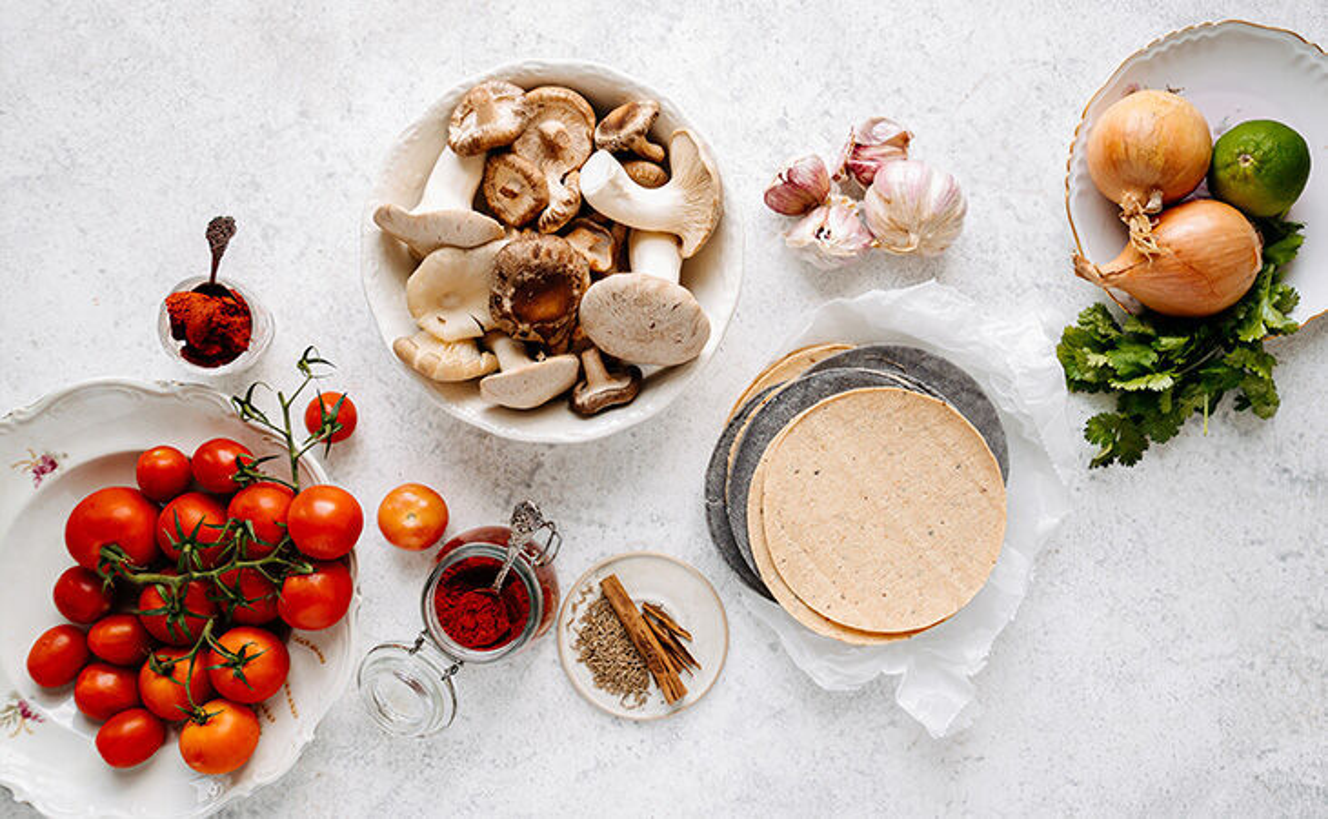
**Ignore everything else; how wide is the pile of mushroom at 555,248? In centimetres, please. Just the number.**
18

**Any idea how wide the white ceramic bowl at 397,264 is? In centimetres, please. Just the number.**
21

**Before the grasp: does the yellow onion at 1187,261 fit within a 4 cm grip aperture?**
No

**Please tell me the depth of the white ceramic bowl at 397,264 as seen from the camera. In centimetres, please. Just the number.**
69

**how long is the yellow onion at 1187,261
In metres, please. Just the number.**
0.10

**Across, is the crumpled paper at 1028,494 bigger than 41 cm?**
No

